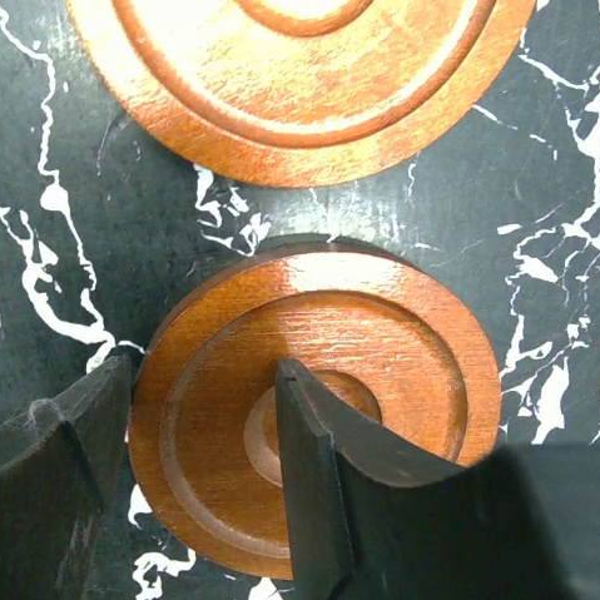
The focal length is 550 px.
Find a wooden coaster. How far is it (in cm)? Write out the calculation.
Location: (327, 306)
Opposite edges: (146, 493), (456, 299)
Size in the image = √((456 − 146)² + (493 − 299)²) = 366 px
Physical size ≈ 10.4 cm
Distance = focal length × physical size / size in the image = 550 × 10.4 / 366 = 15.6 cm
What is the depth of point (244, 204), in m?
0.145
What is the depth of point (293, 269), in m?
0.140
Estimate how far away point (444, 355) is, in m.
0.154
